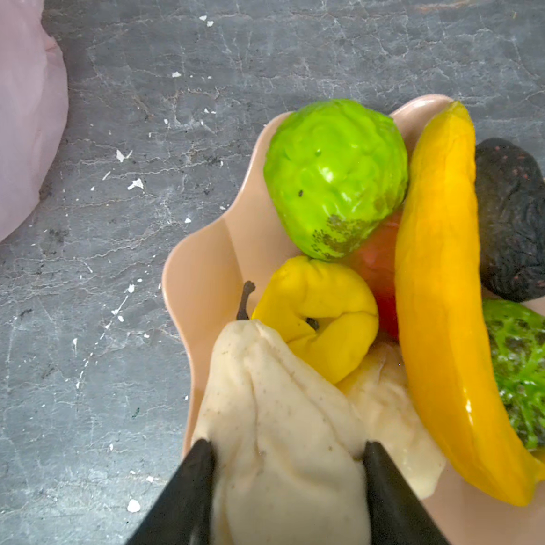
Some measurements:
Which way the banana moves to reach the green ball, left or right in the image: left.
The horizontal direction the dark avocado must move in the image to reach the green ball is left.
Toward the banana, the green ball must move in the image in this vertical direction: down.
